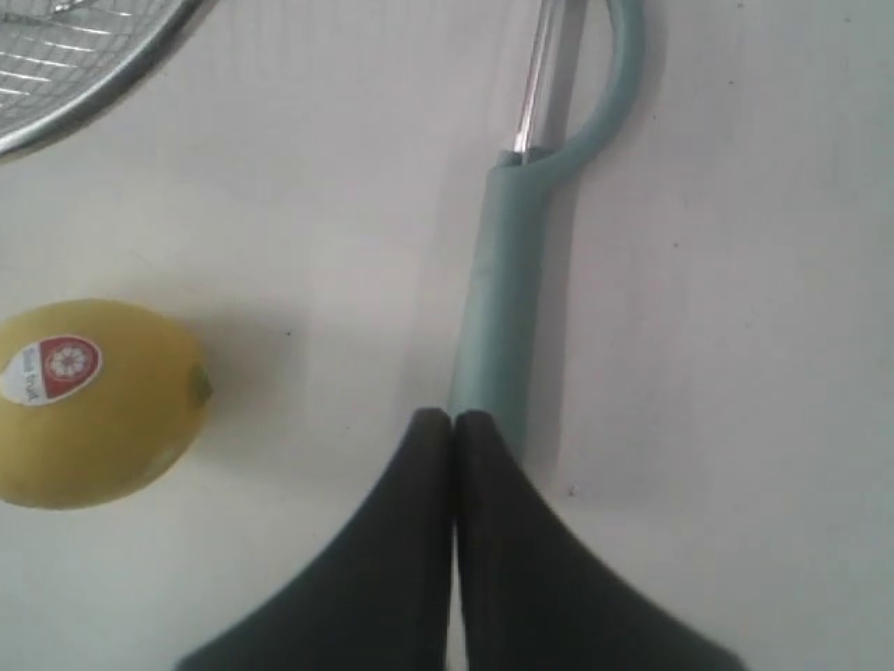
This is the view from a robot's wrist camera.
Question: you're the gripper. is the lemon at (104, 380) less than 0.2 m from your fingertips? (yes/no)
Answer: yes

